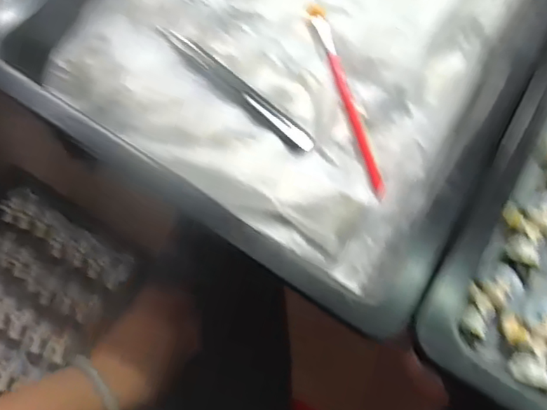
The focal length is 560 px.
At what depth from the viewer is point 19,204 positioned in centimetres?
95.5

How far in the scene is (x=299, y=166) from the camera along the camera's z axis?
0.39 meters

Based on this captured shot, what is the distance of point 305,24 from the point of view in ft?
1.37

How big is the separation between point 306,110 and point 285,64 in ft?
0.13

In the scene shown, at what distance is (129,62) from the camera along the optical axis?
0.40 m

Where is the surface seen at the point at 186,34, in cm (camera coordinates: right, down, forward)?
(-6.7, -13.2, 41.6)

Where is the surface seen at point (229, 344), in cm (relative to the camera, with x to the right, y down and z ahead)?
(-5.2, 15.5, 66.6)

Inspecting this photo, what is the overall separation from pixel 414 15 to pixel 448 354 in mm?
239

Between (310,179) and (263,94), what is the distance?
78 millimetres

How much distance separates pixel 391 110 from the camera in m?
0.40

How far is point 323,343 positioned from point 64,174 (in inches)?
20.46

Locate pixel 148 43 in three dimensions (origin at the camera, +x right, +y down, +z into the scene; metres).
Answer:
(-0.096, -0.124, 0.410)

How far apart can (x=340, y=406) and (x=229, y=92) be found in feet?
2.17

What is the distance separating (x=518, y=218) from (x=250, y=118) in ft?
0.63

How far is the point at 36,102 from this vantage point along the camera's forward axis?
12.87 inches

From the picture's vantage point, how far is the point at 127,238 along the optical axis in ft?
3.08

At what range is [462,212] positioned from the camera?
12.41 inches

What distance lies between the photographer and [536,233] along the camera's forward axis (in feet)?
1.27
